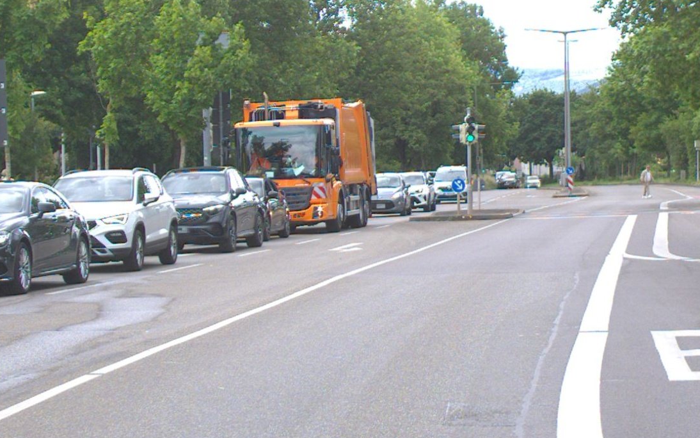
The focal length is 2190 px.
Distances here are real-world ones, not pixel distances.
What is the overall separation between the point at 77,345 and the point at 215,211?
932 inches

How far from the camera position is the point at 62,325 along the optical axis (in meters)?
20.1

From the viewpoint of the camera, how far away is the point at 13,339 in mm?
18408

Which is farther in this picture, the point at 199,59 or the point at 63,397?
the point at 199,59

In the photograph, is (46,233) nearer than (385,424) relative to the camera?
No

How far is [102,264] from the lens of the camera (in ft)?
97.8

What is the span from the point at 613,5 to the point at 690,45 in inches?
214

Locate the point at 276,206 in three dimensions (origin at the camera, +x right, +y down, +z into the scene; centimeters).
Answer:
(-149, -26, 4467)

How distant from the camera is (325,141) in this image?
54.8m

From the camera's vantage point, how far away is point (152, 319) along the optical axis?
68.0 ft

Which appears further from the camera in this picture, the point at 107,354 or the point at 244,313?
the point at 244,313

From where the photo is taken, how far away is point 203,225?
40956 millimetres

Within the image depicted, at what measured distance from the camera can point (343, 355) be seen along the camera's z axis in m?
16.6

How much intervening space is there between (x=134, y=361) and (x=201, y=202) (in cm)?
2516

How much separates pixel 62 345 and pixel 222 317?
129 inches

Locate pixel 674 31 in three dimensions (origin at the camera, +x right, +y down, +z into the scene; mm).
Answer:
(10371, -5939, 69942)

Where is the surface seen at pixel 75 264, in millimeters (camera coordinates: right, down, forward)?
(-3570, 578, 28515)

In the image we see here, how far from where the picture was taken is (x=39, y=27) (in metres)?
46.1

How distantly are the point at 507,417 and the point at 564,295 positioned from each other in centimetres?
1072

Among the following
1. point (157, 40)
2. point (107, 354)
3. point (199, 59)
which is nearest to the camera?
point (107, 354)

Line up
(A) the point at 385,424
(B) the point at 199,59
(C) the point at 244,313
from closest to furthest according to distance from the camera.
1. (A) the point at 385,424
2. (C) the point at 244,313
3. (B) the point at 199,59

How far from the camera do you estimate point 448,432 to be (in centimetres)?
1202

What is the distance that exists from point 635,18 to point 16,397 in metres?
62.5
